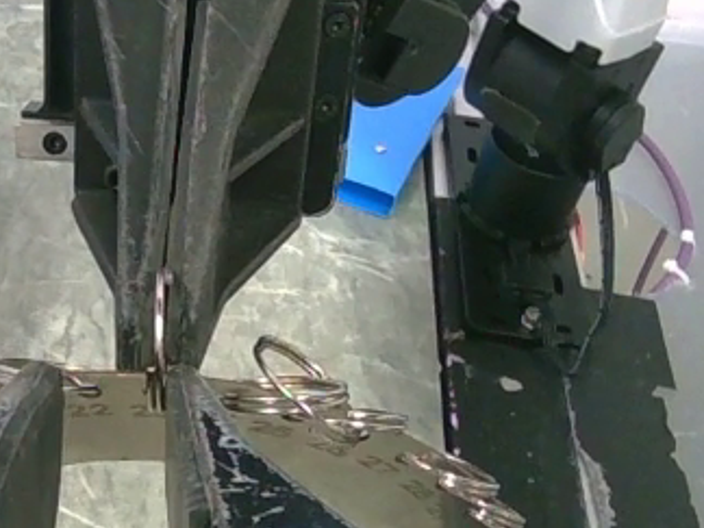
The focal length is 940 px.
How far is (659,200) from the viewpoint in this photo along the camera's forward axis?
2.180 feet

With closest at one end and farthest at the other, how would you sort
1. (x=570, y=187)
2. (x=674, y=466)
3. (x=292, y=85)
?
1. (x=292, y=85)
2. (x=674, y=466)
3. (x=570, y=187)

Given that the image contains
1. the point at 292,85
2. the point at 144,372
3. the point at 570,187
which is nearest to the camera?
the point at 144,372

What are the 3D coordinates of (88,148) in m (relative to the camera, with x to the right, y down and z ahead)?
(-0.059, -0.026, 0.204)

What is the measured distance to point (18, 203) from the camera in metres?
0.55

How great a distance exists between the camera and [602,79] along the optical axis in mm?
495

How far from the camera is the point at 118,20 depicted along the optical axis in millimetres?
163

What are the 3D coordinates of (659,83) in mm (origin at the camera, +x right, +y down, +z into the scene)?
(224, -136, 770)

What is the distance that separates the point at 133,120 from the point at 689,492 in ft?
1.38

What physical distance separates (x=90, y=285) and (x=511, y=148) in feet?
0.82

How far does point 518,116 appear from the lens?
52.6 cm

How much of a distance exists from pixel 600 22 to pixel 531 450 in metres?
0.21

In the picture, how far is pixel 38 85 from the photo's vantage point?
637 mm

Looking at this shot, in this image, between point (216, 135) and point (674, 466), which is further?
point (674, 466)

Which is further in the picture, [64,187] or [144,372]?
[64,187]

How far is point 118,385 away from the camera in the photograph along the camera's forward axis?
152mm

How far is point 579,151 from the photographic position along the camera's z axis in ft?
1.72

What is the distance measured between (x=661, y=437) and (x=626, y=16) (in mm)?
212

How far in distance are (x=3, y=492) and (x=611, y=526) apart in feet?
1.40

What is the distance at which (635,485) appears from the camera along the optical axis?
0.50 meters

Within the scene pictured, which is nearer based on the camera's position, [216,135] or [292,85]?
[216,135]

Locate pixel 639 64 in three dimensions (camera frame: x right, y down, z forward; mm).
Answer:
(138, -99, 505)

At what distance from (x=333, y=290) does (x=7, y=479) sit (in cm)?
46.4
